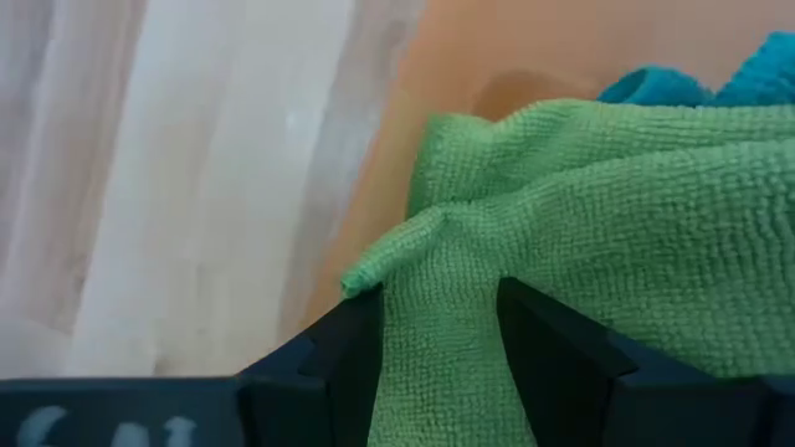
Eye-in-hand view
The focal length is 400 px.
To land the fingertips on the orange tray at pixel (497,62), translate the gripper 2.4cm to the right, 6.2cm up and 5.9cm forward.
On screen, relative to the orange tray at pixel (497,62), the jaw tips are lower.
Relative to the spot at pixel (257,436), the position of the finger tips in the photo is higher.
